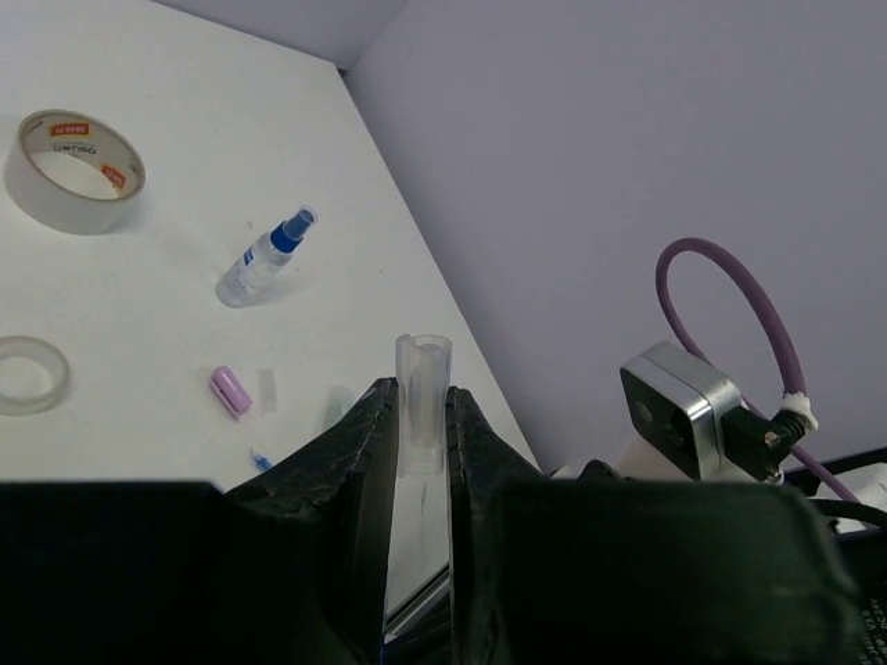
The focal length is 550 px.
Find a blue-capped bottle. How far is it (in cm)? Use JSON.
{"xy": [254, 270], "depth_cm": 46.5}
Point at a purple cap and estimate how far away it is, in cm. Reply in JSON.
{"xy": [226, 387], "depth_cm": 44.1}
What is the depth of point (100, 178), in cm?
46.0
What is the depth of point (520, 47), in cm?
71.2
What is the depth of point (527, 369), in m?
0.78
